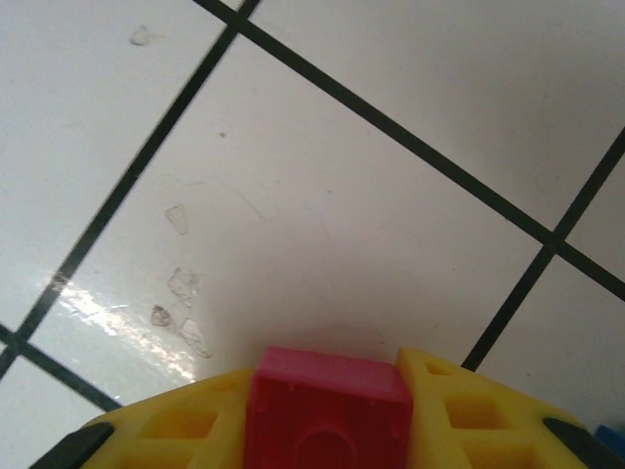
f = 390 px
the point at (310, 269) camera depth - 0.099 m.
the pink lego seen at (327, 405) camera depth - 0.075 m.
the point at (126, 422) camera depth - 0.063 m.
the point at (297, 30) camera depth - 0.098 m.
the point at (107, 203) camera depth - 0.098 m.
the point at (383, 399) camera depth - 0.072 m.
